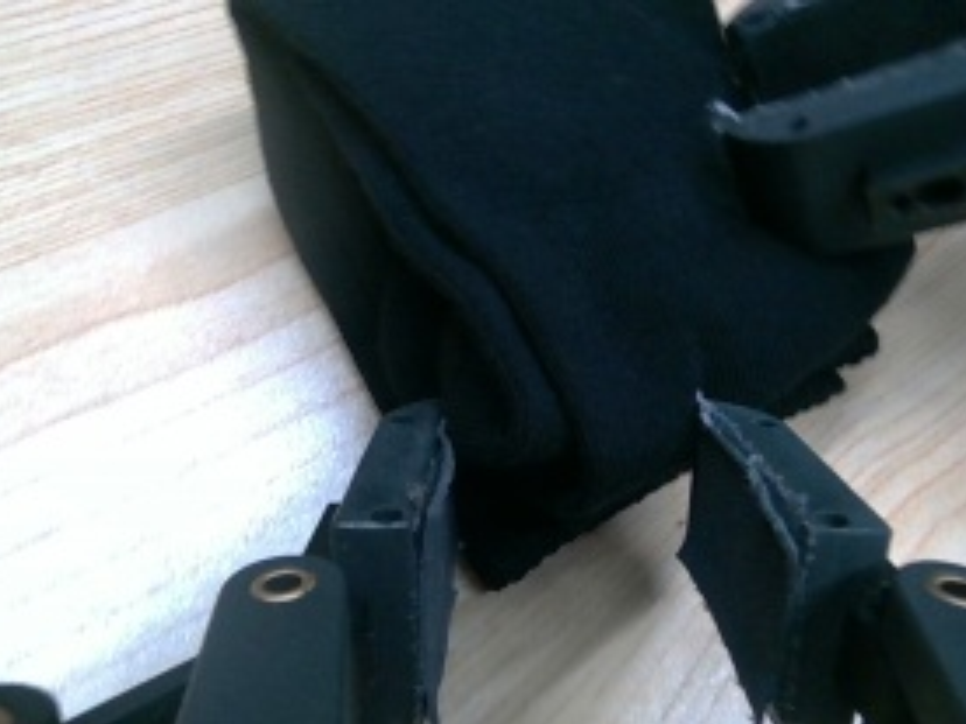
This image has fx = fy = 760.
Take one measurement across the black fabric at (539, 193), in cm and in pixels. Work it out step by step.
Real span ≈ 6.9 cm
Edges: (334, 314), (723, 86)
Apparent span = √((723 − 334)² + (314 − 86)²) = 451 px
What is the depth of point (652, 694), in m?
0.105
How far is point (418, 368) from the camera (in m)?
0.097
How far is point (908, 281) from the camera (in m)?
0.159
